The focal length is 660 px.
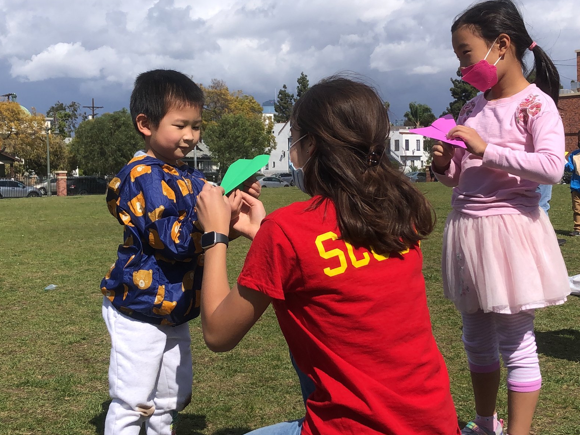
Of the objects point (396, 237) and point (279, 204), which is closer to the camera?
point (396, 237)

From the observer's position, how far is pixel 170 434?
105 inches

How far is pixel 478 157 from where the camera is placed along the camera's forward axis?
8.41ft

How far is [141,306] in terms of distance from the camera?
243cm

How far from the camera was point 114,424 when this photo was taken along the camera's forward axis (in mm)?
2435

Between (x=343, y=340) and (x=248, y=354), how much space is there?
115 inches

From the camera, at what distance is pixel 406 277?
1760 mm

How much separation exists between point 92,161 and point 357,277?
56216 mm

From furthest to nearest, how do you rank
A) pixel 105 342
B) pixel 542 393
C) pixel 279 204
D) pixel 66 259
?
pixel 279 204 → pixel 66 259 → pixel 105 342 → pixel 542 393

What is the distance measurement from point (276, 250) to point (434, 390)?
22.1 inches

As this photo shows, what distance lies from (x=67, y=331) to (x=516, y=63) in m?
3.93

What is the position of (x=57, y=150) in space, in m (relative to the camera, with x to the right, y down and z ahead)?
(-22.27, -6.39, 62.58)

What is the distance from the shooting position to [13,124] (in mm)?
58516

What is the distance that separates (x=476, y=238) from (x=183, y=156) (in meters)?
1.24

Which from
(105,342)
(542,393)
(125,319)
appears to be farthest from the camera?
(105,342)

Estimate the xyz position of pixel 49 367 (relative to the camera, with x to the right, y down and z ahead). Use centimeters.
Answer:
(-156, 98, 423)

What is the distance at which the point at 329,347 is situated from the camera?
1681 mm

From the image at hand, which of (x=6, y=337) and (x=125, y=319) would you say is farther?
(x=6, y=337)

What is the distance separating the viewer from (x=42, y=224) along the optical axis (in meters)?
15.7

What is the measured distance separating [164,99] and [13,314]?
3.93 metres

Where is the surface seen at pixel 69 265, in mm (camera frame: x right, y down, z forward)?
(-2939, 633, 8697)

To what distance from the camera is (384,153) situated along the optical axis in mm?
1856

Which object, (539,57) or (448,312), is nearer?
(539,57)
